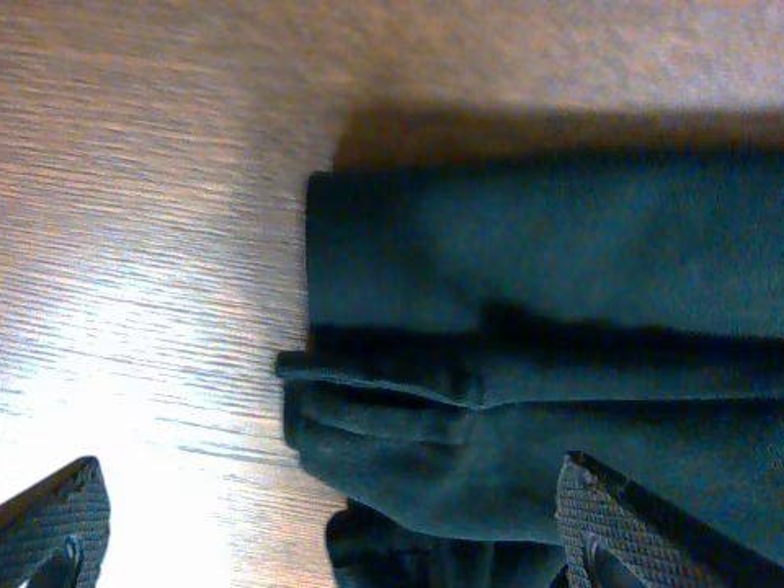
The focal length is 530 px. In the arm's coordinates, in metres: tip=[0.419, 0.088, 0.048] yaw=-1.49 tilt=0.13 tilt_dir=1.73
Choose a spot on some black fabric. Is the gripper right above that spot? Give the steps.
Black fabric: pixel (593, 304)
Where the gripper would land: (352, 360)
Error right in the picture ~ 0.055 m
Error up in the picture ~ 0.016 m
Picture right, in the arm's axes = (cos(yaw), sin(yaw)) = (cos(-1.49), sin(-1.49)) = (0.081, -0.997)
Picture up, in the arm's axes = (-sin(yaw), cos(yaw)) = (0.997, 0.081)
Move = error right * picture right + error up * picture up = 0.055 * (0.081, -0.997) + 0.016 * (0.997, 0.081) = (0.020, -0.054) m
Goal = tip + move = (0.419, 0.088) + (0.020, -0.054) = (0.439, 0.034) m
Length of the move = sqrt(0.020**2 + (-0.054)**2) = 0.058 m
Lined up (within 0.02 m)? 0.058 >= 0.02, so no
